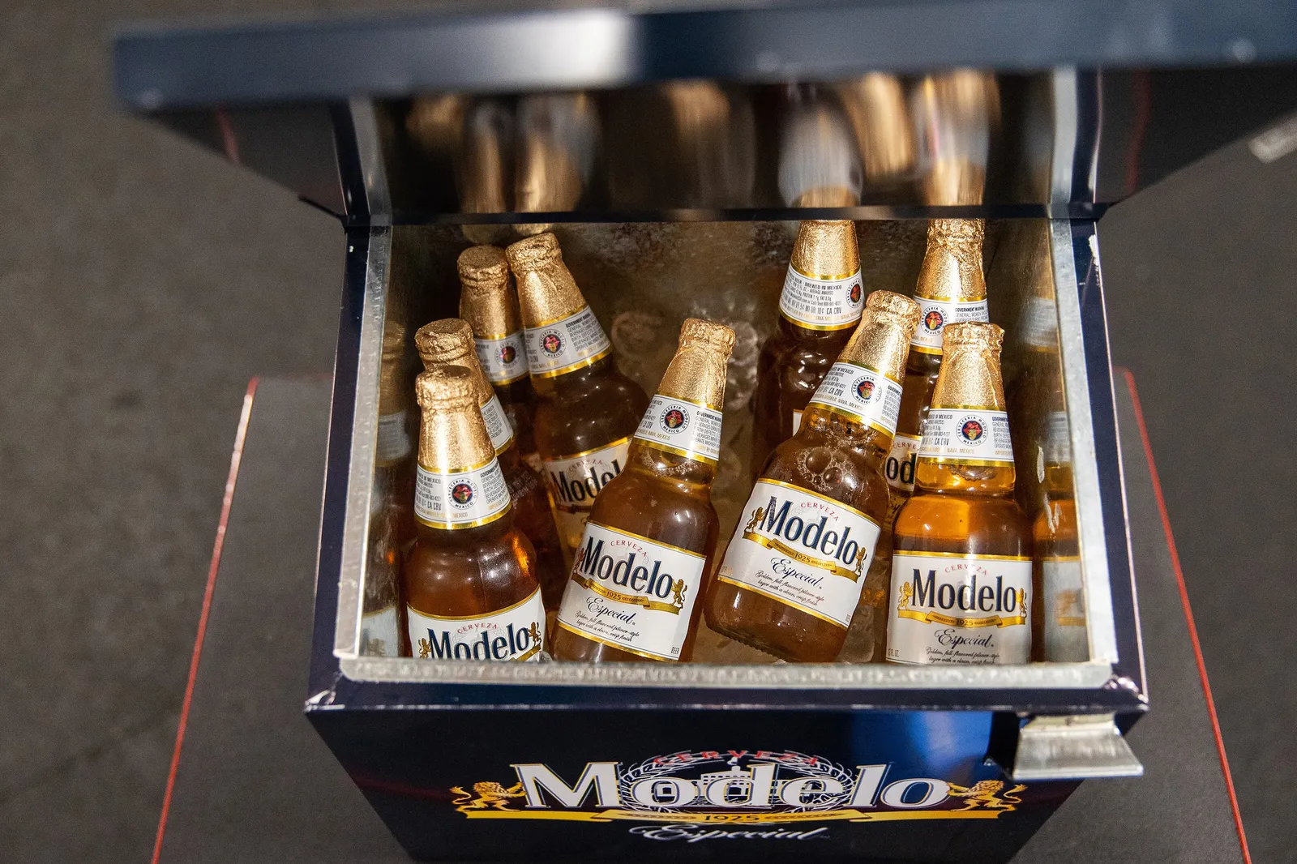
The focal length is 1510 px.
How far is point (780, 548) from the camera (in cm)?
67.7
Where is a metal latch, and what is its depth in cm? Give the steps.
Pixel: (1073, 749)
Endpoints: (1018, 749), (1134, 754)
Apparent span = √((1134 − 1018)² + (754 − 749)²) = 116 px
Real span ≈ 4.7 cm
Distance from the camera = focal length × real span / apparent span = 1510 × 4.7 / 116 = 61.2 cm
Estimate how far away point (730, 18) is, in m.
0.531
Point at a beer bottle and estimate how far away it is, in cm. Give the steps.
Pixel: (819, 503)
Endpoints: (762, 649), (899, 296)
Apparent span = √((899 − 762)² + (649 − 296)²) = 379 px
Real span ≈ 17.4 cm
Distance from the camera = focal length × real span / apparent span = 1510 × 17.4 / 379 = 69.3 cm
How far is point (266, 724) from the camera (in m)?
0.863
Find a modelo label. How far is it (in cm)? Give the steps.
Pixel: (802, 550)
Endpoints: (742, 524), (862, 579)
Apparent span = √((862 − 742)² + (579 − 524)²) = 132 px
Real span ≈ 5.9 cm
Distance from the camera = focal length × real span / apparent span = 1510 × 5.9 / 132 = 67.5 cm
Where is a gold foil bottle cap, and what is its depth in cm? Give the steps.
Pixel: (451, 421)
Endpoints: (440, 366), (460, 470)
Apparent span = √((460 − 440)² + (470 − 366)²) = 106 px
Real span ≈ 4.7 cm
Distance from the camera = focal length × real span / apparent span = 1510 × 4.7 / 106 = 67.0 cm
